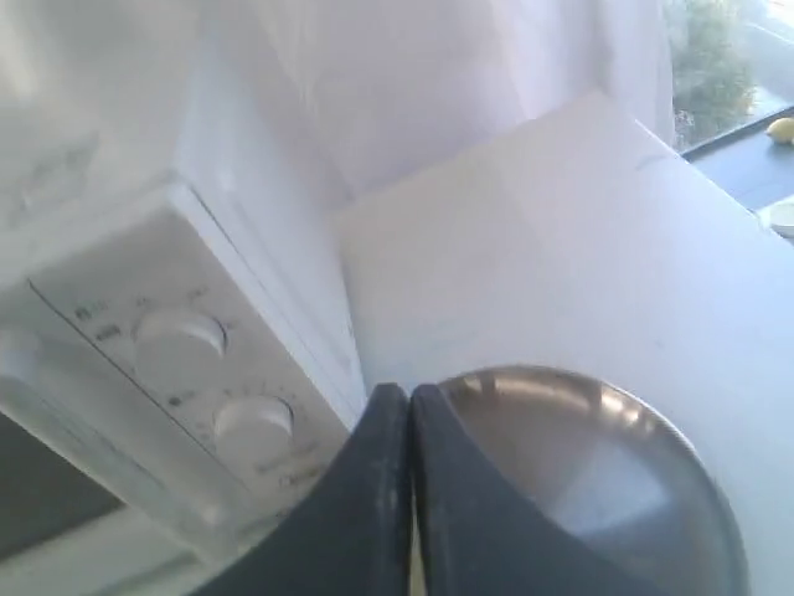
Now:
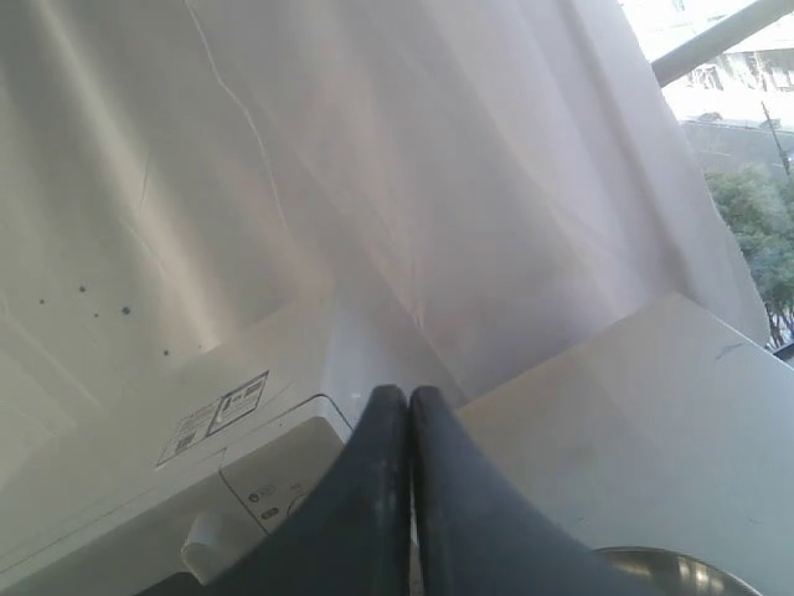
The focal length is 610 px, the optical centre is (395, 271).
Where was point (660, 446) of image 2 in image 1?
[568, 255]
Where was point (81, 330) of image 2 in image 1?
out of view
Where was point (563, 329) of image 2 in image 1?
[472, 123]
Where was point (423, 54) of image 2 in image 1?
out of view
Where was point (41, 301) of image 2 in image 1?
out of view
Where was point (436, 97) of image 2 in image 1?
out of view
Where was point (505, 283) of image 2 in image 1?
[414, 61]
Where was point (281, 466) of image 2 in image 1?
[118, 273]
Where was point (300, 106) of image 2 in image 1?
out of view
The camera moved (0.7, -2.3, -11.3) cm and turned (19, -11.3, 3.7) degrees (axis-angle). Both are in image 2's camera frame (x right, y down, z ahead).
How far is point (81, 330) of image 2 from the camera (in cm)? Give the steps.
Match in image 1: out of view, so can't triangulate
Estimated depth ≈ 83.1 cm
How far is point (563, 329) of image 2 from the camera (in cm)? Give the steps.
Match in image 1: (472, 123)
Lens distortion: small
With the camera's turn undone = (472, 123) rotated by (-19, 11.3, -3.7) degrees = (593, 318)
Shift in x = 593 − 563 = 30 px
Pixels from centre = 593 − 395 = 198 px
Depth = (focal length × move right − pixels from centre × move ahead) ÷ shift = (610 × 0.7 − 198 × (-11.3)) ÷ 30 = (427 − (-2237.4)) ÷ 30 = 2664.4 ÷ 30 = 88.8 cm
